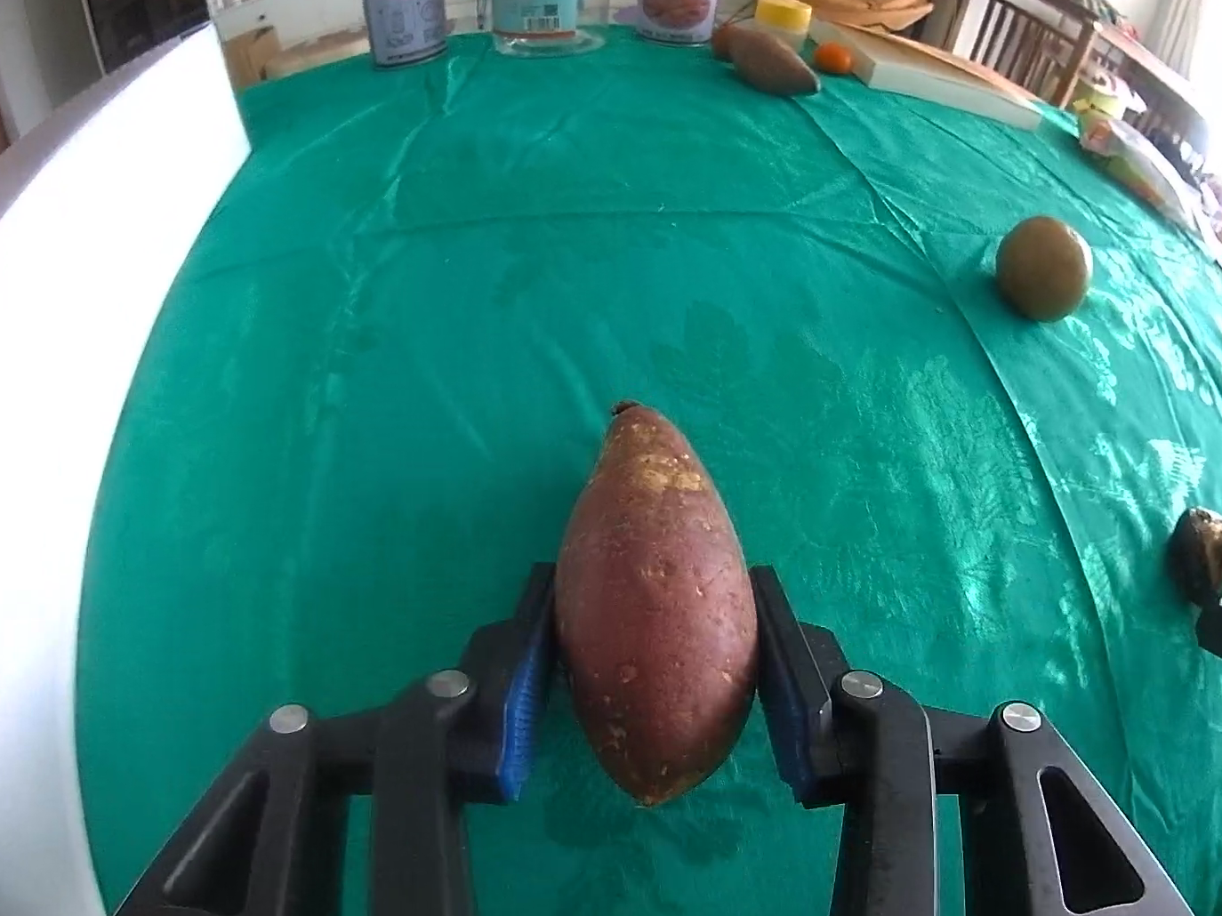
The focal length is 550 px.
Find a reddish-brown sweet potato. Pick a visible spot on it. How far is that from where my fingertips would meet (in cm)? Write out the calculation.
Where the fingertips would meet: at (649, 582), depth ≈ 13.1 cm
Reddish-brown sweet potato: at (655, 615), depth ≈ 8.8 cm
Forward = object depth - fingertip depth = 8.8 - 13.1 = -4.3 cm
Right of the fingertips ≈ 0.1 cm
Down from the fingertips ≈ -0.5 cm
Straight-line distance = √(forward² + right² + down²) = √((-4.3)² + 0.1² + (-0.5)²) = 4.3 cm
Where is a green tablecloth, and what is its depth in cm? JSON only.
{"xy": [480, 313], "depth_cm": 17.7}
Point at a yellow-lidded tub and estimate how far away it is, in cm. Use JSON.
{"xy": [783, 17], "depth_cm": 33.7}
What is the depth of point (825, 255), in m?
0.210
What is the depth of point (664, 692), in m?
0.081
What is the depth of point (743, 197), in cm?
22.7
